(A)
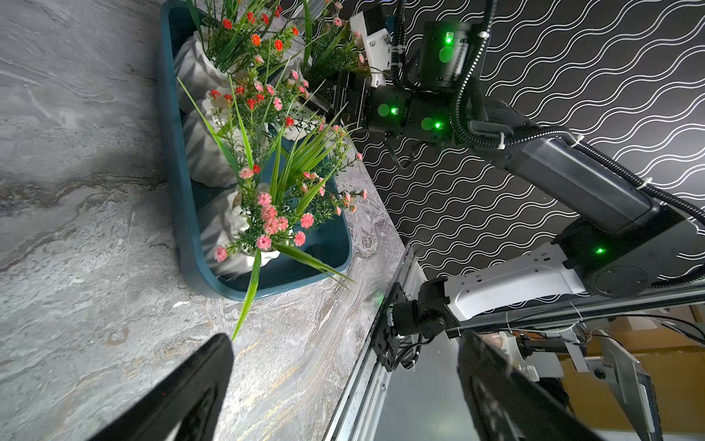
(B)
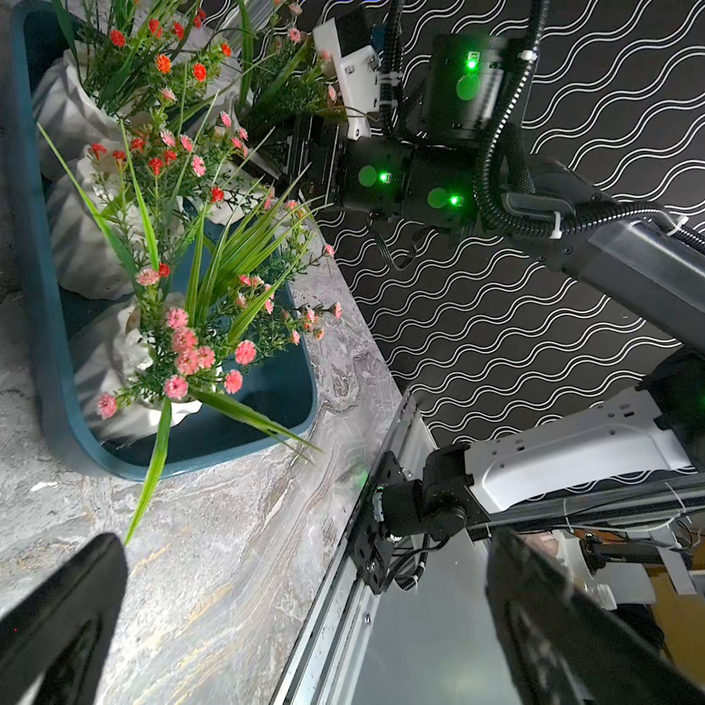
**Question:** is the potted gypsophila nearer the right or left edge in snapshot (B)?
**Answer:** left

